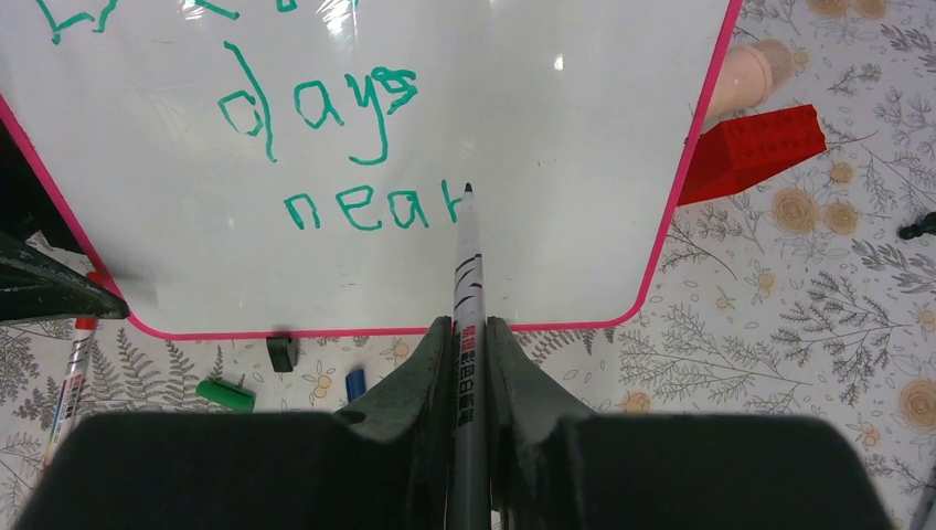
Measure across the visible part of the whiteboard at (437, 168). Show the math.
Real size ~ 34.2 cm
Endpoints: (34, 168), (685, 168)
Size in pixels = 685 - 34 = 651 px
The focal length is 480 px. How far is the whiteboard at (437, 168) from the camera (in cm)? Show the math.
Distance from the camera = focal length * real size / size in pixels = 480 * 34.2 / 651 = 25.2 cm
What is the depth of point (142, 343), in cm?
34.6
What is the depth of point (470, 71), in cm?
22.6
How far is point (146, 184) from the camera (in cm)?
24.9
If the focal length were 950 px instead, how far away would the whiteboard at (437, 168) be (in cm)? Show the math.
Distance from the camera = focal length * real size / size in pixels = 950 * 34.2 / 651 = 49.9 cm
